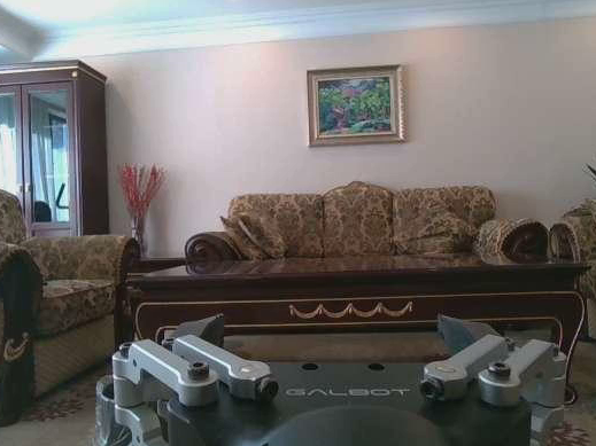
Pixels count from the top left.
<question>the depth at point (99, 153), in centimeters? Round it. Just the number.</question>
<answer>388</answer>
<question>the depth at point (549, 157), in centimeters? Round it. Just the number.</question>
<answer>357</answer>
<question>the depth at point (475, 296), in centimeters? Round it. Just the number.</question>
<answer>161</answer>
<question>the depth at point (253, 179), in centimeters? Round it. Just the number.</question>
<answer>385</answer>
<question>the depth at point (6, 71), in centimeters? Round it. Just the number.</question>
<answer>363</answer>
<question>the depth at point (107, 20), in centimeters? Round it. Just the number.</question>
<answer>388</answer>
